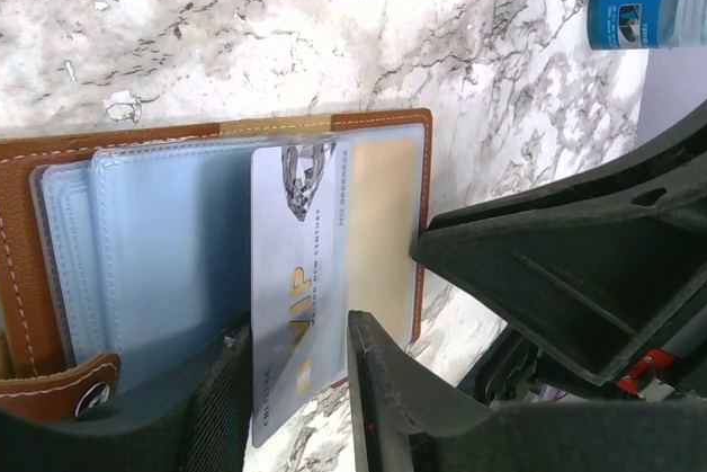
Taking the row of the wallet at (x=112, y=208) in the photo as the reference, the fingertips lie below it.
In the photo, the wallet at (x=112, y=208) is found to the left of the gripper.
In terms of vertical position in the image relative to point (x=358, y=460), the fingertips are further up.
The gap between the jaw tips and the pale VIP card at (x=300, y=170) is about 4.5 cm.
